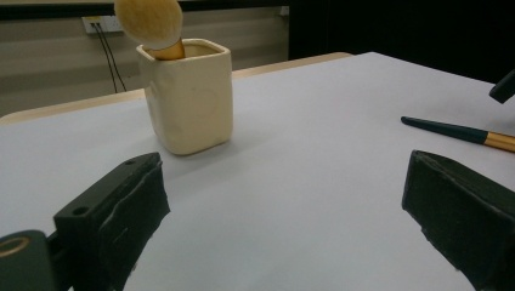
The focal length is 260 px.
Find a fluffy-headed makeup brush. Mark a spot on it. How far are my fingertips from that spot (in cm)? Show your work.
Where the fingertips would meet: pixel (280, 162), depth ~ 11.4 cm
Fluffy-headed makeup brush: pixel (148, 17), depth ~ 18.8 cm
Forward = object depth - fingertip depth = 18.8 - 11.4 = 7.4 cm
Right of the fingertips ~ -8.8 cm
Down from the fingertips ~ -10.0 cm
Straight-line distance = sqrt(forward**2 + right**2 + down**2) = sqrt(7.4**2 + (-8.8)**2 + (-10.0)**2) = 15.2 cm
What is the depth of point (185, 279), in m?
0.181
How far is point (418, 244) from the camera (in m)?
0.208
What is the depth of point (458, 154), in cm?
31.6
